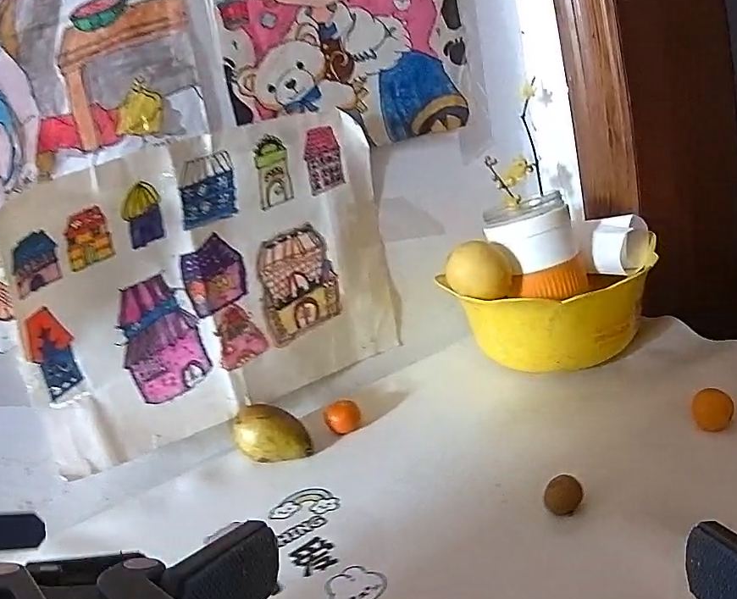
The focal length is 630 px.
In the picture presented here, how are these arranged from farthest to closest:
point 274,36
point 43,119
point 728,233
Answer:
point 728,233 > point 274,36 > point 43,119

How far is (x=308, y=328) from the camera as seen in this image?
0.609m

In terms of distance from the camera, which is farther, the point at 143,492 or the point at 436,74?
the point at 436,74

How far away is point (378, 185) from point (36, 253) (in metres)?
0.330

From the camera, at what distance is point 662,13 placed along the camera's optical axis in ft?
1.888

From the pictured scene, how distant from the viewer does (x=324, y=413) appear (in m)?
0.619

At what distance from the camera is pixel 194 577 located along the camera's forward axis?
0.308 ft

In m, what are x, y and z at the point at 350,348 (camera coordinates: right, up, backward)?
(-0.019, -0.049, -0.639)

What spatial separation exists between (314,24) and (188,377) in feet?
1.132

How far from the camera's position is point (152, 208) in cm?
52.1

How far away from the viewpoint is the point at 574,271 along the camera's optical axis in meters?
0.561

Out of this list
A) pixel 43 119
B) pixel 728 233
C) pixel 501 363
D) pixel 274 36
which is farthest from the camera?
pixel 728 233

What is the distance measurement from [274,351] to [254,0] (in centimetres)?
32.8

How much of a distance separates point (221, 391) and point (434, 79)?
372mm

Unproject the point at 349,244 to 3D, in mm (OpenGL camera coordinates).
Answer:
(-19, 54, -619)

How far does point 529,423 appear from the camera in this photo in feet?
1.684

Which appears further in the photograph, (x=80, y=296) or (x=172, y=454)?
(x=172, y=454)

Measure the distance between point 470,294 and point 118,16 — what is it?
15.70 inches

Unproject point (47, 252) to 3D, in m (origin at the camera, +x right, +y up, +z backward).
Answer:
(-0.270, 0.045, -0.484)

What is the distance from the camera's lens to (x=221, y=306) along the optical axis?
0.563m

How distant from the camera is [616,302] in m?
0.522

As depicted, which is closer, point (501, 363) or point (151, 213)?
point (151, 213)

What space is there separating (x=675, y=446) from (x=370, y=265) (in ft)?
1.113
